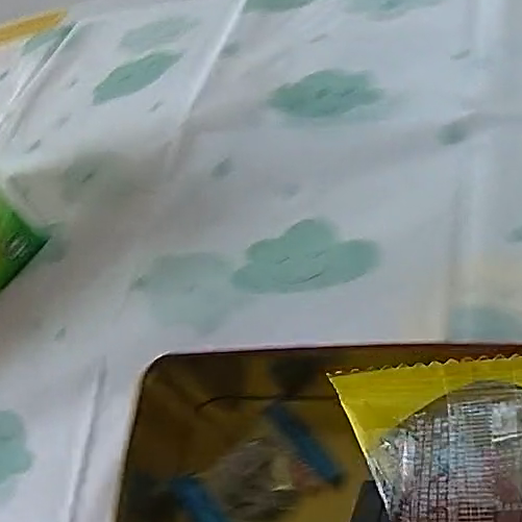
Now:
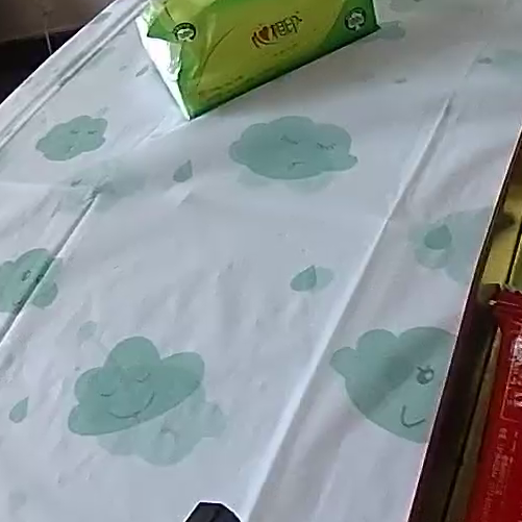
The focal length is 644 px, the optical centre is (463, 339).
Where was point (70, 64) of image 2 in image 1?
out of view
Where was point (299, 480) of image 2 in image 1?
out of view
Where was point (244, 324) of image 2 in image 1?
out of view
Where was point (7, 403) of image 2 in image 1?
out of view
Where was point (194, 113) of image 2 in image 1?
out of view
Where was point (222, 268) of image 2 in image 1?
out of view
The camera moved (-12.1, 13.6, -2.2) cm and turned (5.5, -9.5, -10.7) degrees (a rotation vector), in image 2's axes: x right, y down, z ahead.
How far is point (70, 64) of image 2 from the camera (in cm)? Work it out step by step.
In image 1: out of view, so can't triangulate
Depth ≈ 43.2 cm
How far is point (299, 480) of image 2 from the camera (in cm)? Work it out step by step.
In image 1: out of view, so can't triangulate
Depth ≈ 21.5 cm
